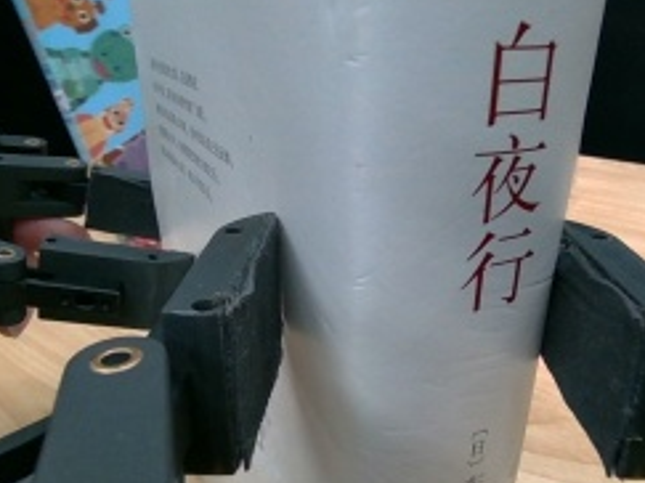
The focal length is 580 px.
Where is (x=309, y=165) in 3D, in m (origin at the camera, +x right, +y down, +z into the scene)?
(-0.002, -0.011, 0.081)

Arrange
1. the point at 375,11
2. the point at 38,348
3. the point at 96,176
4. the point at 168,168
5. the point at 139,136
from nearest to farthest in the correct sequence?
the point at 375,11, the point at 168,168, the point at 96,176, the point at 38,348, the point at 139,136

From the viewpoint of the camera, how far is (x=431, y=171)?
0.237 feet

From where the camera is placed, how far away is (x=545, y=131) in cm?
7.4

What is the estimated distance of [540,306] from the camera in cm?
8.9

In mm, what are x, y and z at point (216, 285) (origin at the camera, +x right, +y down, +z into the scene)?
(-14, 6, 76)

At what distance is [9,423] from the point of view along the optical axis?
28.2 centimetres

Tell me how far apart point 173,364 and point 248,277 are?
1.5 cm

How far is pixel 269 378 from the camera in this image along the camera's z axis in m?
0.09

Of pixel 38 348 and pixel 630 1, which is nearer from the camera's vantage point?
pixel 38 348

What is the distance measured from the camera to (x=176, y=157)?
0.570 ft

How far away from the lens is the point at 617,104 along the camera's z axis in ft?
5.34

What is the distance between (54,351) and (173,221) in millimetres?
183

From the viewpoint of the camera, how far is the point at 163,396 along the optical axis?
0.06 meters

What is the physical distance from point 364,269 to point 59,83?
12.64 inches

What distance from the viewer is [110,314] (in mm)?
166

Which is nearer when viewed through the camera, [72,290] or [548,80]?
[548,80]

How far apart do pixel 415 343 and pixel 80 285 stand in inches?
4.36

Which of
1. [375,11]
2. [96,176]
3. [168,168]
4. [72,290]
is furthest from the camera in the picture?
[96,176]

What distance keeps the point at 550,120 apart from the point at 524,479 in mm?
187

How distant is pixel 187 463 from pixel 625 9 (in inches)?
71.41

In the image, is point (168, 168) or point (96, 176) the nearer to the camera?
point (168, 168)

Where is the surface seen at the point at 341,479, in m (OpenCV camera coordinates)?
(0.003, 0.039, 0.095)
